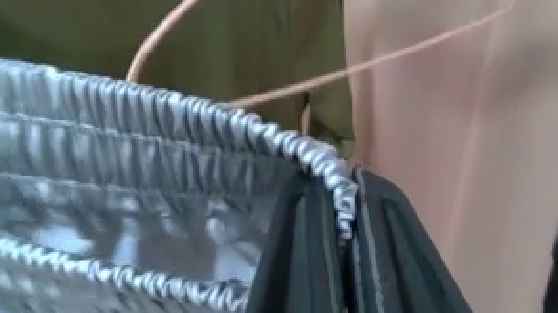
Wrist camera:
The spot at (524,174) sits 66 cm from the camera.
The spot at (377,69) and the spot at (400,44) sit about 4 cm from each other.
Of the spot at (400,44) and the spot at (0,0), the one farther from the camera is the spot at (400,44).
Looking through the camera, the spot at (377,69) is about 68 cm away.
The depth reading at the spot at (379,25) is 66 cm.
